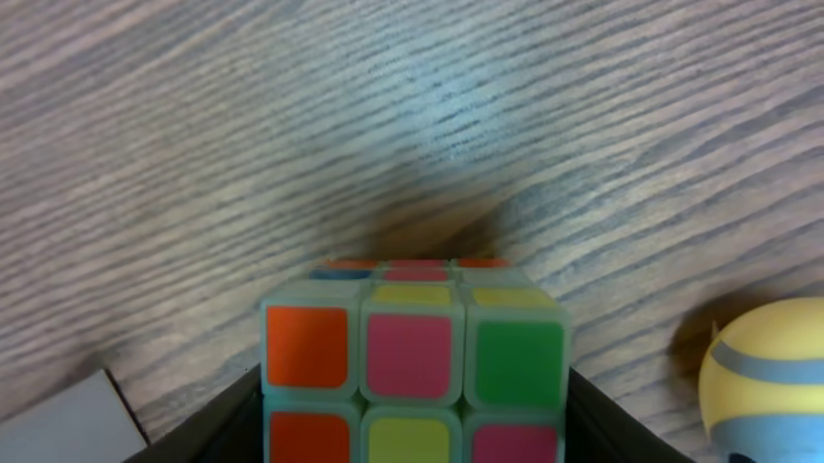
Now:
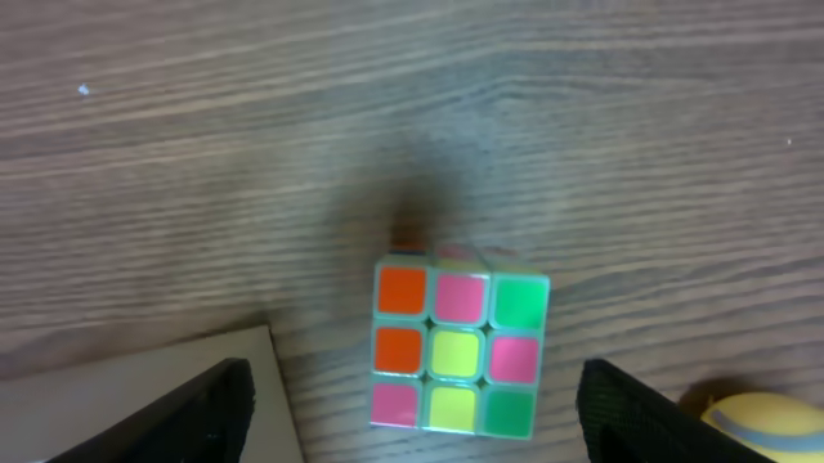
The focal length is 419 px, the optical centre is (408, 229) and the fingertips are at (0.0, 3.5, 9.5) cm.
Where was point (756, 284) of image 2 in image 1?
[735, 152]
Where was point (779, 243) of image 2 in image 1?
[752, 84]
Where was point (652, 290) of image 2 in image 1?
[590, 197]
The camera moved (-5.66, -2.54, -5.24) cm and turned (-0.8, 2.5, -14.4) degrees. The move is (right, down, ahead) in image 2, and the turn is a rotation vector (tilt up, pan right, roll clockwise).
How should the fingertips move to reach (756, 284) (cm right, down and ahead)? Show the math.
Match in image 1: (735, 152)
Lens distortion: small
Corrected for the turn = (735, 152) rotated by (0.8, -2.5, 14.4) degrees = (716, 228)
Parallax in y = 228 − 284 = -56 px
Pixels from centre = 228 − 229 = -1 px
Depth = (focal length × move down − pixels from centre × move ahead) ÷ parallax = (419 × (-2.54) − (-1) × (-5.24)) ÷ (-56) = (-1064.26 − 5.24) ÷ (-56) = -1069.5 ÷ (-56) = 19.1 cm
Right of the camera ≈ 16.1 cm
Down from the camera ≈ 2.6 cm
From the fingertips = (right, down, depth) − fingertips = (16.1, 2.6, 19.1) − (0.0, 3.5, 9.5) = (16.1, -0.9, 9.6) cm
Would the fingertips close on that exact spot? no
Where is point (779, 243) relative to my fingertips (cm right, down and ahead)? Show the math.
Match in image 1: (752, 84)
Lens distortion: small
Corrected for the turn = (752, 84) rotated by (0.8, -2.5, 14.4) degrees = (748, 168)
Parallax in y = 168 − 243 = -75 px
Pixels from centre = 168 − 229 = -61 px
Depth = (focal length × move down − pixels from centre × move ahead) ÷ parallax = (419 × (-2.54) − (-61) × (-5.24)) ÷ (-75) = (-1064.26 − 319.64) ÷ (-75) = -1383.9 ÷ (-75) = 18.5 cm
Right of the camera ≈ 16.6 cm
Down from the camera ≈ 0.6 cm
From the fingertips = (right, down, depth) − fingertips = (16.6, 0.6, 18.5) − (0.0, 3.5, 9.5) = (16.6, -2.9, 9.0) cm
Would the fingertips close on that exact spot? no
